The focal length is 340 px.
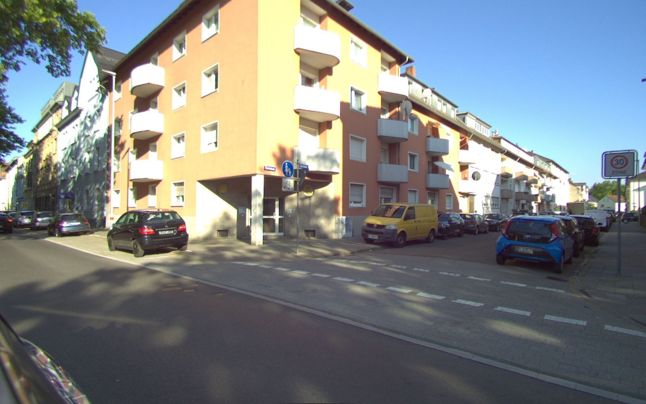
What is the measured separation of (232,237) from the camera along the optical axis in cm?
1732

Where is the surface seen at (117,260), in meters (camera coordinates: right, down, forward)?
(-6.75, 1.95, 11.31)

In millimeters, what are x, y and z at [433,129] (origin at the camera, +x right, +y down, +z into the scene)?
(9709, -5818, 28306)

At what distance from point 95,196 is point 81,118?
9.16 m

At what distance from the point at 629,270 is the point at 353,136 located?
12890 millimetres

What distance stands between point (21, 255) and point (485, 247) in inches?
721

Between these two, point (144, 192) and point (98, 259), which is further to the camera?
point (144, 192)

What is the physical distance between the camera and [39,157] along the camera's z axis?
5187cm

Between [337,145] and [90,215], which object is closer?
[337,145]

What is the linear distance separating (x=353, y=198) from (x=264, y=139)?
7111 millimetres

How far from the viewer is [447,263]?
1027 centimetres

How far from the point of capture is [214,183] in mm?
17360

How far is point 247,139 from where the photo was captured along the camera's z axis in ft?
47.1

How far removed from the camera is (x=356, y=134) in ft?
63.0

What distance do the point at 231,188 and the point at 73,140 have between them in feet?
98.3

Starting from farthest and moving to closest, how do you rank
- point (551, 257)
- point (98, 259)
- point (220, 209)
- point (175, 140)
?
point (175, 140)
point (220, 209)
point (98, 259)
point (551, 257)

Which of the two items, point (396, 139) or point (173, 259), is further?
point (396, 139)

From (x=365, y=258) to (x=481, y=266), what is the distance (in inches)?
143

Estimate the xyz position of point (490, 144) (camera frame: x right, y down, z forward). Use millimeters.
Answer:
(20016, -6347, 39049)

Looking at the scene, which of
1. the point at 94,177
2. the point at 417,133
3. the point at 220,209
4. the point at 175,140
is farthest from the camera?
the point at 94,177

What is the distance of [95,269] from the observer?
29.8ft

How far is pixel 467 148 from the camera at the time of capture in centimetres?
3327

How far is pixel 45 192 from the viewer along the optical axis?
153 feet
